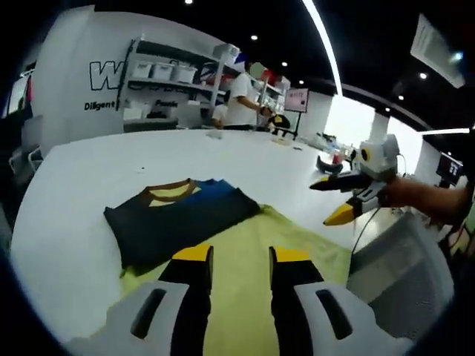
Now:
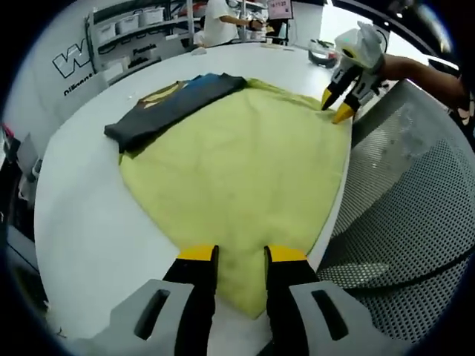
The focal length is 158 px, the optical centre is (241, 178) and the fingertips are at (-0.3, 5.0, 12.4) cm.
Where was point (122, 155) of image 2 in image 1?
[124, 270]
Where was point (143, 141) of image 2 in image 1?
[147, 261]
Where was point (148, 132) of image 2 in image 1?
[151, 253]
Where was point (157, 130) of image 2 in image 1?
[162, 256]
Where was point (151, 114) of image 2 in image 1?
[154, 222]
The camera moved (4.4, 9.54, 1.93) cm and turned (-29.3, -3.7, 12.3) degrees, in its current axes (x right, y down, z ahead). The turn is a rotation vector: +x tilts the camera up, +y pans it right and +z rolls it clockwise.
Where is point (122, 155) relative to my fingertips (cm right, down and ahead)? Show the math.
In image 1: (124, 270)
Lens distortion: too large to triangulate
Depth ≈ 17.4 cm
Right of the camera ≈ -16.8 cm
Down from the camera ≈ -3.2 cm
From the fingertips = (right, down, depth) − fingertips = (-16.8, -3.2, 17.4) − (-0.3, 5.0, 12.4) = (-16.5, -8.2, 5.0) cm
Would closing now pinch that exact spot? no
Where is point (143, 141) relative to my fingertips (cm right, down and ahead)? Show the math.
In image 1: (147, 261)
Lens distortion: too large to triangulate
Depth ≈ 19.7 cm
Right of the camera ≈ -14.5 cm
Down from the camera ≈ -5.5 cm
From the fingertips = (right, down, depth) − fingertips = (-14.5, -5.5, 19.7) − (-0.3, 5.0, 12.4) = (-14.2, -10.5, 7.3) cm
Would closing now pinch that exact spot? no
